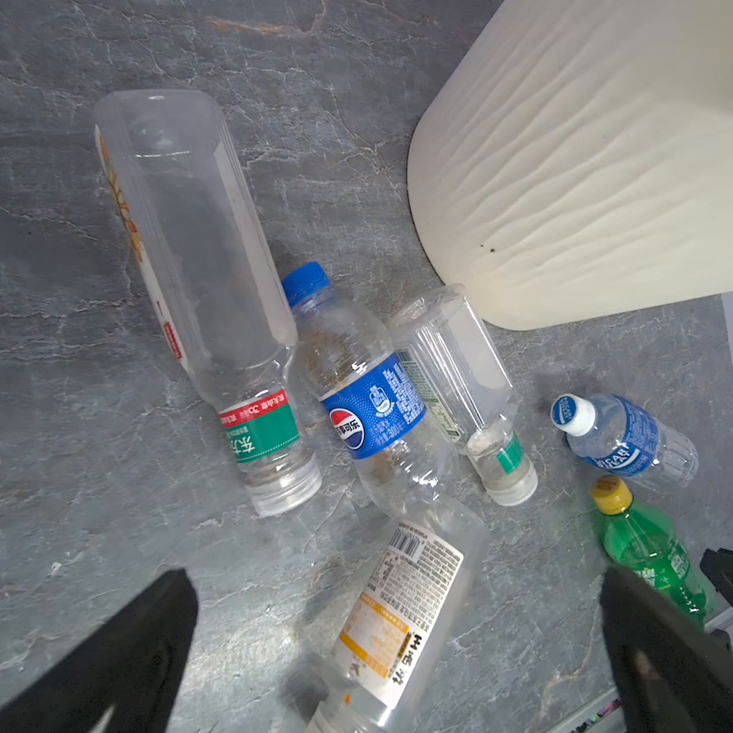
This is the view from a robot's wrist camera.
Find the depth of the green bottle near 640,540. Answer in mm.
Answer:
365 mm from the camera.
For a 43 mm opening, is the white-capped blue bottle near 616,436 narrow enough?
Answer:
No.
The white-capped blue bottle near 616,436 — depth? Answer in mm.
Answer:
Roughly 350 mm.
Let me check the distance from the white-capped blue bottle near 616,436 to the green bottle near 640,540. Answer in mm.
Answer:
About 96 mm, straight-line.
